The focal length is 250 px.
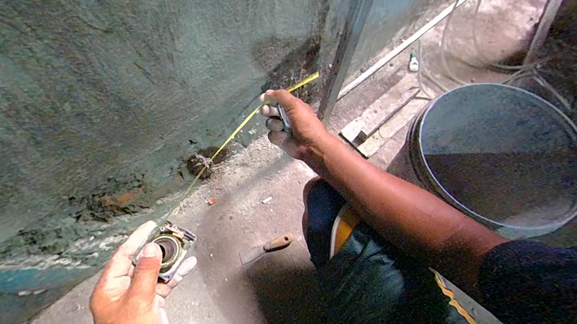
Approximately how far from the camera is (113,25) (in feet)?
1.062

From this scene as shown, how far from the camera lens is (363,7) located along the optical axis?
1.673 ft

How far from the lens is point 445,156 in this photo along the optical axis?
83.2cm

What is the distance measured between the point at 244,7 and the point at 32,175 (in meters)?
0.437

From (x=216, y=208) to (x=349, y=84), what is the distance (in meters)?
0.706

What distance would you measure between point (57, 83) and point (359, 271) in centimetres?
51.3

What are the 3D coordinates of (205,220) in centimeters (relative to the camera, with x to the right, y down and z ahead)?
(-26.6, 18.9, 80.8)

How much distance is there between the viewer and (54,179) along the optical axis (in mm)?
423

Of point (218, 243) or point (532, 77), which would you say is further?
point (532, 77)

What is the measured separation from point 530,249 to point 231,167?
73.2 cm

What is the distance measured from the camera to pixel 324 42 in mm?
724

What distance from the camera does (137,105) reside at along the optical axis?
16.95 inches

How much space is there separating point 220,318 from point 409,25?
1.342m

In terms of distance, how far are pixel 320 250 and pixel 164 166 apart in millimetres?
436

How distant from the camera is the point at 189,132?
59.0 cm

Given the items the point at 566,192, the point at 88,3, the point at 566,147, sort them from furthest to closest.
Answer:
the point at 566,192
the point at 566,147
the point at 88,3

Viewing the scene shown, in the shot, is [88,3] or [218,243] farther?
[218,243]

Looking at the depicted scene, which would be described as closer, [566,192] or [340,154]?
[340,154]

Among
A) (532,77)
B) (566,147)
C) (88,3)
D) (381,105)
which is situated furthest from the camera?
(532,77)

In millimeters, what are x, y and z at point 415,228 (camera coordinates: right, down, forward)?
(184, 96, 366)

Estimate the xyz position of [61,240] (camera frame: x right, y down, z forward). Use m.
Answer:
(-0.515, 0.180, 0.571)

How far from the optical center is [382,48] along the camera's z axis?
3.673 feet

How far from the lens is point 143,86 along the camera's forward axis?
0.413m
